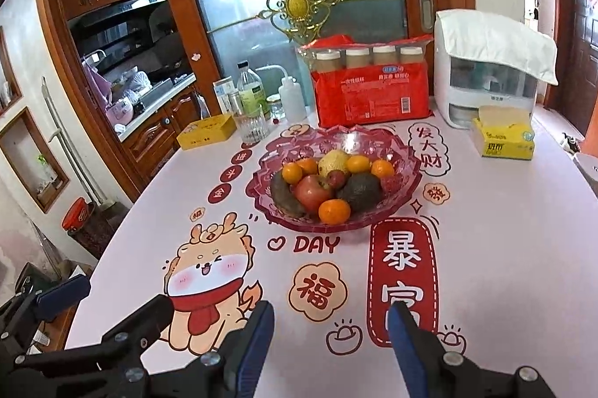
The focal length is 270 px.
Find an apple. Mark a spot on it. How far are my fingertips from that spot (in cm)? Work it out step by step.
Where the fingertips would meet: at (332, 310), depth ≈ 12.9 cm
Apple: at (314, 193), depth ≈ 40.7 cm
Forward = object depth - fingertip depth = 40.7 - 12.9 = 27.8 cm
Right of the fingertips ≈ -2.5 cm
Down from the fingertips ≈ -10.1 cm
Total distance = √(forward² + right² + down²) = √(27.8² + (-2.5)² + (-10.1)²) = 29.7 cm
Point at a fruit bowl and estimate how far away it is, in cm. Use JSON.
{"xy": [339, 180], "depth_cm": 41.1}
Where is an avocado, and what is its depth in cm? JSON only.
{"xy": [359, 191], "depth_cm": 40.2}
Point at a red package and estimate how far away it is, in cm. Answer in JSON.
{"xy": [372, 97], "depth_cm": 57.4}
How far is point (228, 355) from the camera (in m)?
0.084
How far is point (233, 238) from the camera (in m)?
0.453
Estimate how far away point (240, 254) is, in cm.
42.6
